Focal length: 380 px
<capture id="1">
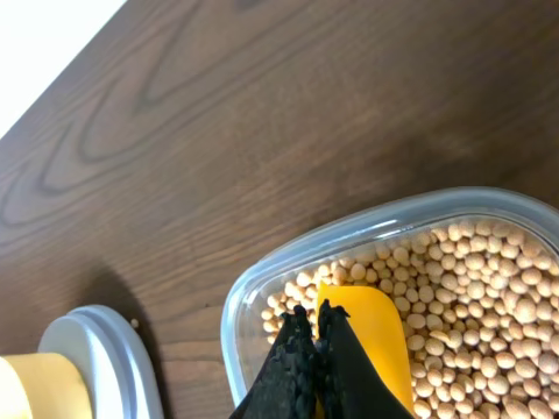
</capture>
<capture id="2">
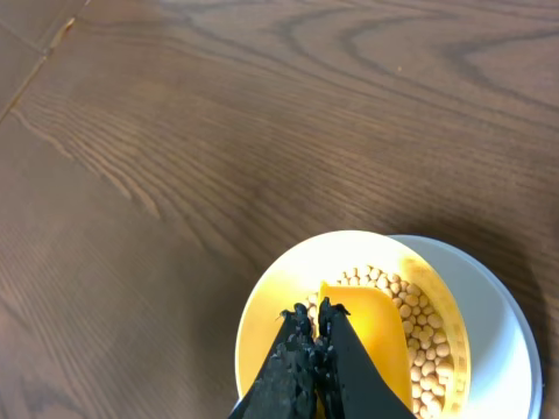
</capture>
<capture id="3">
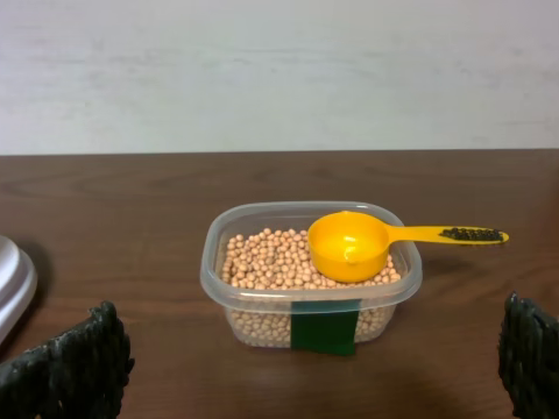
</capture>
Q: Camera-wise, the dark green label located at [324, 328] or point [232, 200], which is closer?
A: the dark green label located at [324, 328]
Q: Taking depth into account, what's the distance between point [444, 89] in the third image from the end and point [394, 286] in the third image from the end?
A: 113 mm
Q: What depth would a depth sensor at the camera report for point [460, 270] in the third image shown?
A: 366 mm
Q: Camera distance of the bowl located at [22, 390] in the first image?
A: 279 mm
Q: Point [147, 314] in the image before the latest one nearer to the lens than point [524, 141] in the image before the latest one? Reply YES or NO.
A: NO
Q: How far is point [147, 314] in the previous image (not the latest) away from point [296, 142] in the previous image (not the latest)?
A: 213 mm
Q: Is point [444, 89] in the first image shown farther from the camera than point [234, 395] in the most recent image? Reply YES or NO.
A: NO
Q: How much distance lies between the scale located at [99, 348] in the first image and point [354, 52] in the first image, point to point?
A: 294 mm
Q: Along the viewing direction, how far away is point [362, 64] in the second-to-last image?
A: 347 mm
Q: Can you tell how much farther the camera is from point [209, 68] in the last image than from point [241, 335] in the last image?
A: 266 mm
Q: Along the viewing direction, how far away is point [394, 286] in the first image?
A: 166 mm
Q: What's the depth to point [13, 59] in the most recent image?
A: 534 mm
